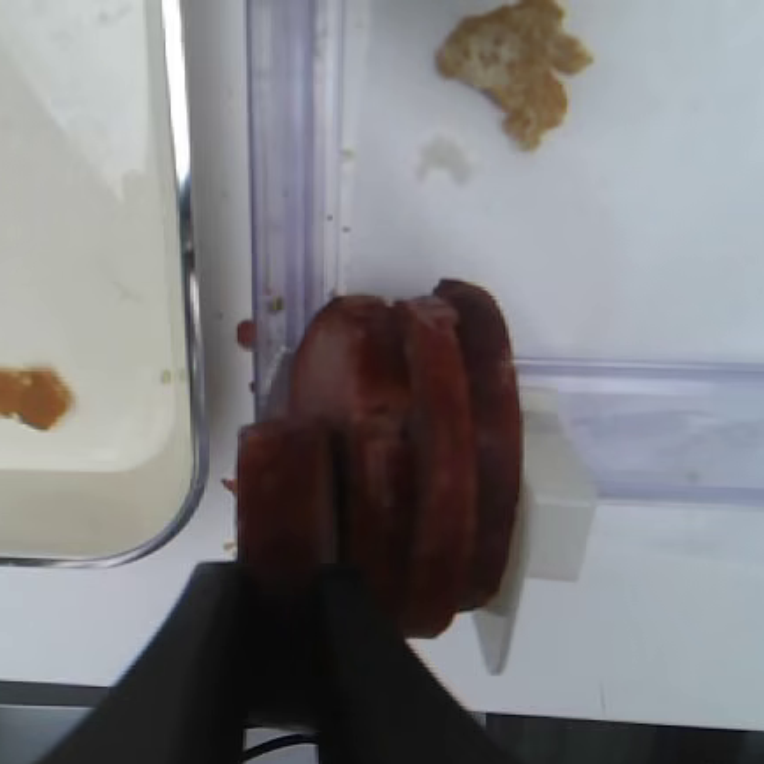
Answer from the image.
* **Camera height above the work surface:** 0.175 metres
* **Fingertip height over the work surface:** 0.083 metres
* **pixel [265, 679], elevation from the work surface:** 0.093 metres
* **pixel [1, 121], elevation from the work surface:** 0.000 metres
